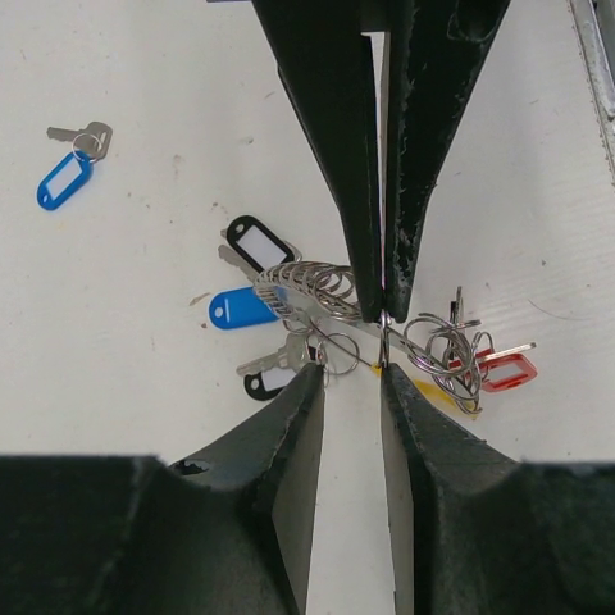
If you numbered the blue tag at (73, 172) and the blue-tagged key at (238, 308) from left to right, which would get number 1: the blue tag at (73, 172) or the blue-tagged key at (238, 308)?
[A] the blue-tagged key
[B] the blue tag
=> [B] the blue tag
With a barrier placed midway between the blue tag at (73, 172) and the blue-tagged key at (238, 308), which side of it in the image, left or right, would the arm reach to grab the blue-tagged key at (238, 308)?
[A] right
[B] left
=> [A] right
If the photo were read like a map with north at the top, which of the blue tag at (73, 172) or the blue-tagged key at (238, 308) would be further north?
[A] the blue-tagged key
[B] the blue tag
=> [B] the blue tag
